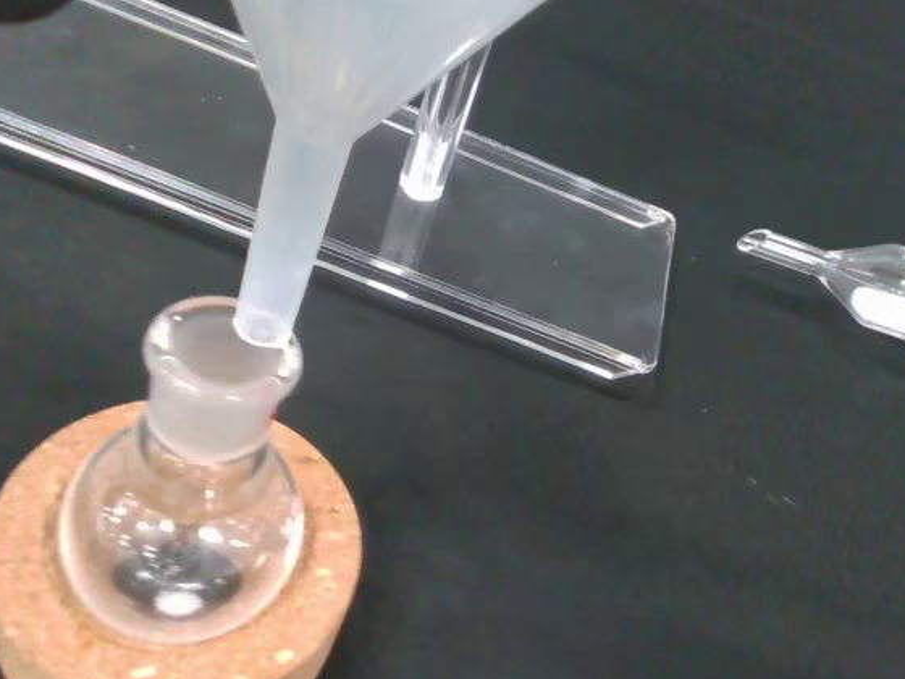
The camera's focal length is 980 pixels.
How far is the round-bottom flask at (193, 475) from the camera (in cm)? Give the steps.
Actual size ≈ 4.4 cm
Edges: (115, 435), (304, 533)
Apparent size = √((304 − 115)² + (533 − 435)²) = 213 px
Depth = focal length × actual size / apparent size = 980 × 4.4 / 213 = 20.2 cm
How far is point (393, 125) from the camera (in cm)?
37.9
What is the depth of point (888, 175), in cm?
50.0
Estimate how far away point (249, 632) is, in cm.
20.5
